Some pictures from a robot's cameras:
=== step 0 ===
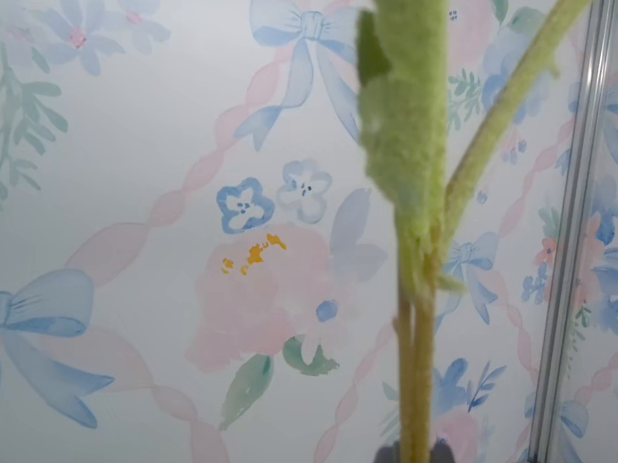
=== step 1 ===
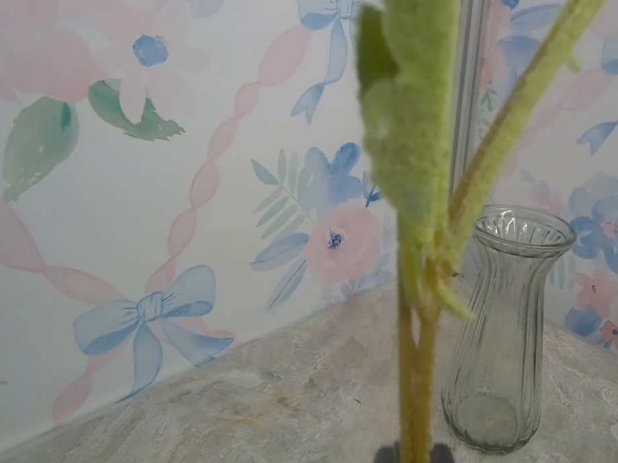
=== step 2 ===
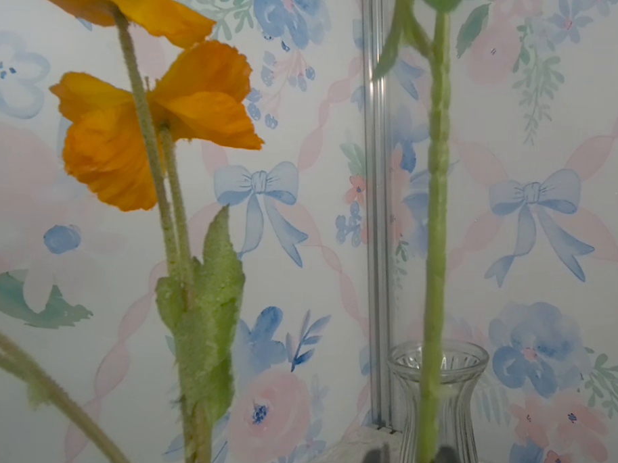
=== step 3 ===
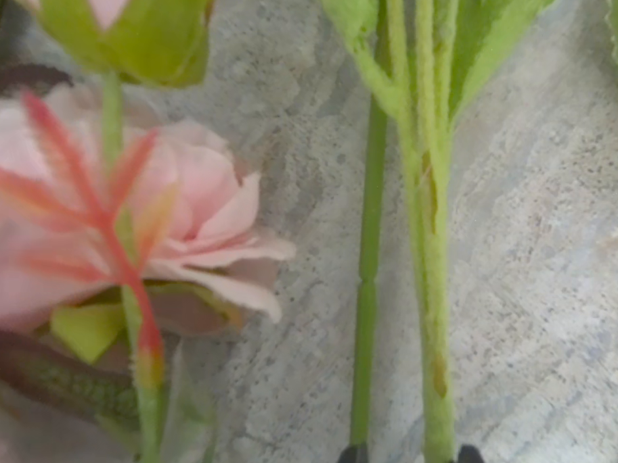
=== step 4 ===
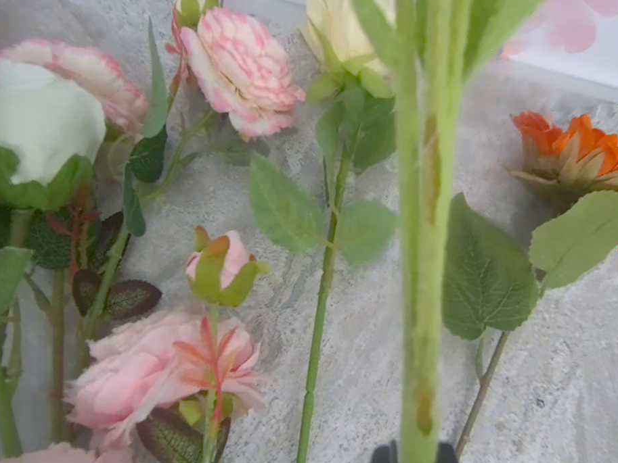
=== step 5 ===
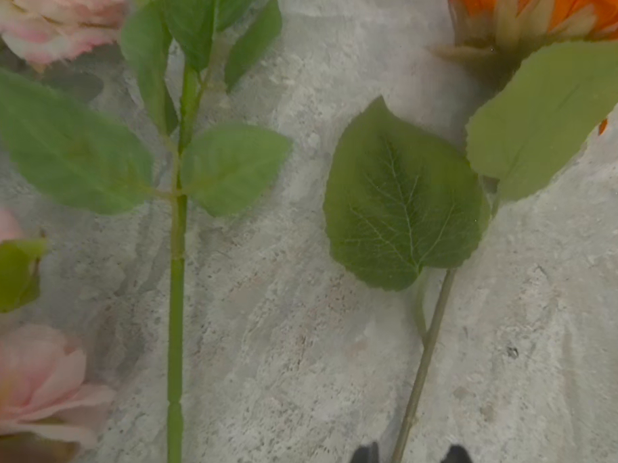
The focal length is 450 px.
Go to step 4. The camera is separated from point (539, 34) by 325 millimetres.
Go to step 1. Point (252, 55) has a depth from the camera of 534 millimetres.
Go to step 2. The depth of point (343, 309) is 798 millimetres.
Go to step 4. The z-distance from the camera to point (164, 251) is 270 millimetres.
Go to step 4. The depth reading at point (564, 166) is 237 millimetres.
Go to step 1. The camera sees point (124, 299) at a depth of 538 millimetres.
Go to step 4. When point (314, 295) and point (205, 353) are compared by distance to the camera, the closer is point (205, 353).
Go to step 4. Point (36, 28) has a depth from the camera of 315 millimetres.
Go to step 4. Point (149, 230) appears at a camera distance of 274 millimetres.
